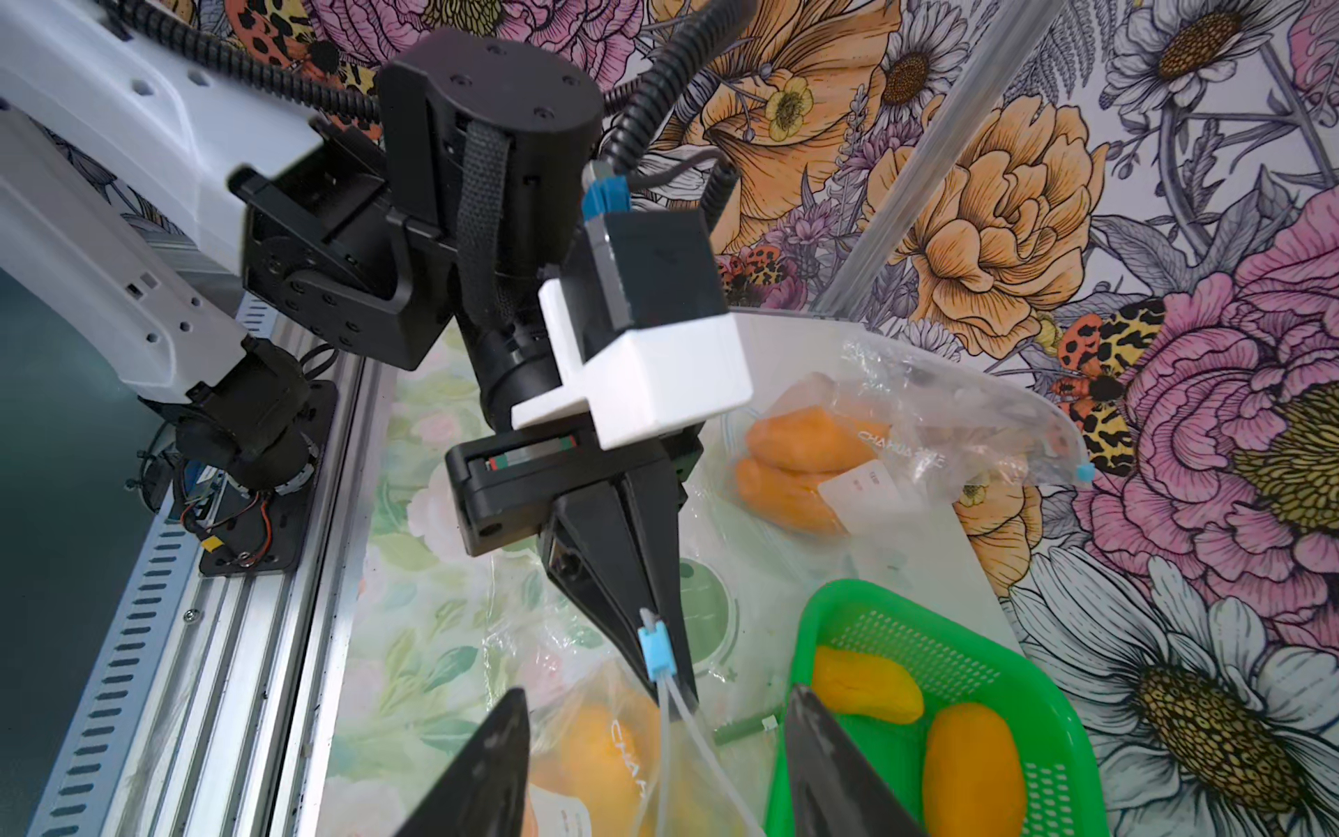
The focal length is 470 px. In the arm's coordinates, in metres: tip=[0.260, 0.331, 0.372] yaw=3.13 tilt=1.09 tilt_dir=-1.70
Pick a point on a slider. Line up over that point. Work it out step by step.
Slider: at (657, 649)
Where the gripper would land: (558, 767)
Offset right in the picture ≈ 0.012 m
Offset up in the picture ≈ 0.022 m
Picture right, in the arm's axes = (cos(yaw), sin(yaw)) = (cos(3.13), sin(3.13)) = (-1.000, 0.012)
Picture up, in the arm's axes = (-sin(yaw), cos(yaw)) = (-0.012, -1.000)
Move = offset right × picture right + offset up × picture up = 0.012 × (-1.000, 0.012) + 0.022 × (-0.012, -1.000) = (-0.012, -0.022) m
New position = tip + move = (0.260, 0.331) + (-0.012, -0.022) = (0.248, 0.309) m
Distance to move = √((-0.012)² + (-0.022)²) = 0.025 m
Already lined up (within 0.02 m)? 0.025 ≥ 0.02, so no
